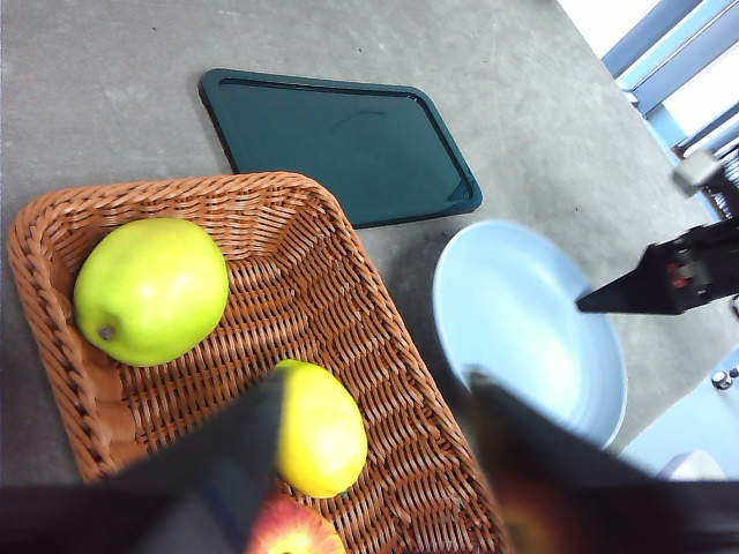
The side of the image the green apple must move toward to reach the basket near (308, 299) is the right.
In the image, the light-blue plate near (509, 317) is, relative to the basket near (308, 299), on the right.
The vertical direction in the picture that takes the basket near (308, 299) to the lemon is down.
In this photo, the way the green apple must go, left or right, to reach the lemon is right.
